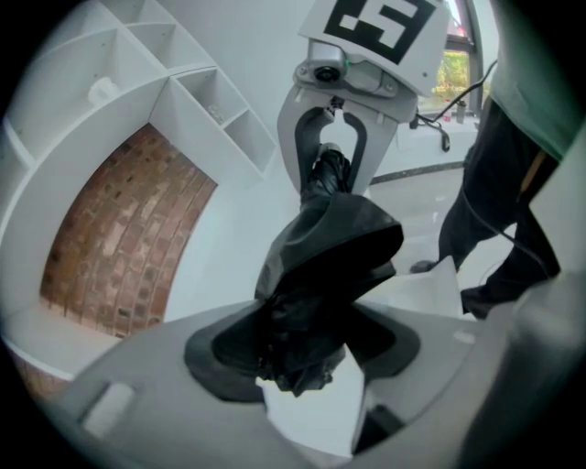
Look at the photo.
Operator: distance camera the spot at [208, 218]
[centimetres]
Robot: 50.0 centimetres, roughly.
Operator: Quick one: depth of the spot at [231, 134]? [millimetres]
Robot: Close to 570 millimetres.
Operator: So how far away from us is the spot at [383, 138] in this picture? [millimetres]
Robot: Approximately 89 millimetres.
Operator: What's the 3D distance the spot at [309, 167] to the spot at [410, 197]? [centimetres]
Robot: Looks like 123.5 centimetres.
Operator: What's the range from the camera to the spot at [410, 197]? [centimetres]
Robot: Estimated at 93.8 centimetres.
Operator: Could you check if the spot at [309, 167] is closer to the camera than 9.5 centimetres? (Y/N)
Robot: N
